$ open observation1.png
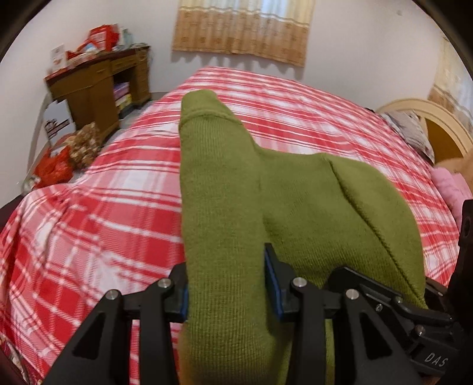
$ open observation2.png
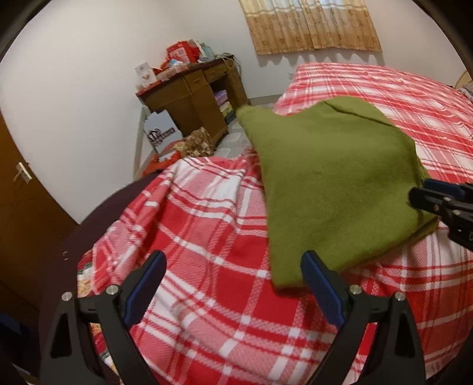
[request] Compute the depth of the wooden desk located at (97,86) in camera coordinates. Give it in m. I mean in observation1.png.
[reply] about 0.935 m
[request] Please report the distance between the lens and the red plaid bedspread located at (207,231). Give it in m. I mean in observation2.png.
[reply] about 0.177 m
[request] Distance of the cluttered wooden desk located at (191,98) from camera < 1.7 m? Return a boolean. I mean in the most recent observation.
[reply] true
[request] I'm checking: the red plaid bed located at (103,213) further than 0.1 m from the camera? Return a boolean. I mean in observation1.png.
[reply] true
